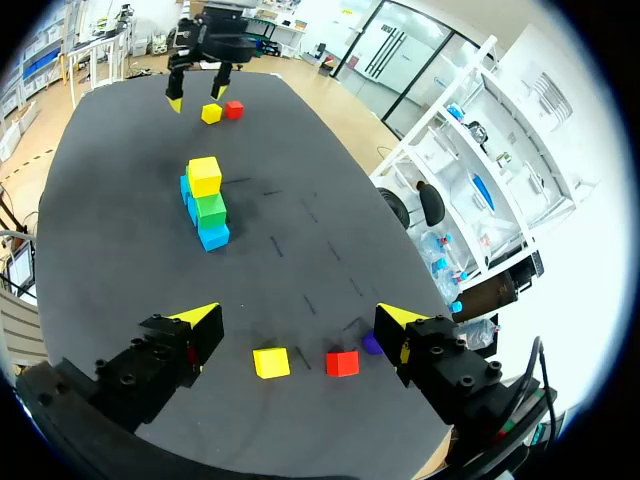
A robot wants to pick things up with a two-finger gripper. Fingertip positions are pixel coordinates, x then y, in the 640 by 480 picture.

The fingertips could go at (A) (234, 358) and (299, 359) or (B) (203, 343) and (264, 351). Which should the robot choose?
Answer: A

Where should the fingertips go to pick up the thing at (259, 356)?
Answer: [[245, 364], [289, 358]]

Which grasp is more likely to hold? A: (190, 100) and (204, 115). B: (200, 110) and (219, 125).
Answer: B

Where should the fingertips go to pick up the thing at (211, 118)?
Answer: [[197, 116], [224, 117]]

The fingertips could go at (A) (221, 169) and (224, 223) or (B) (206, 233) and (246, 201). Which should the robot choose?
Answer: A

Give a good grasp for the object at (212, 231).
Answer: [[184, 206], [229, 192]]

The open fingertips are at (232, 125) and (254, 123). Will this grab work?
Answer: No

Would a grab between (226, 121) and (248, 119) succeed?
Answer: No

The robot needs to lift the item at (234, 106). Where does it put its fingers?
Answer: [[221, 114], [242, 112]]

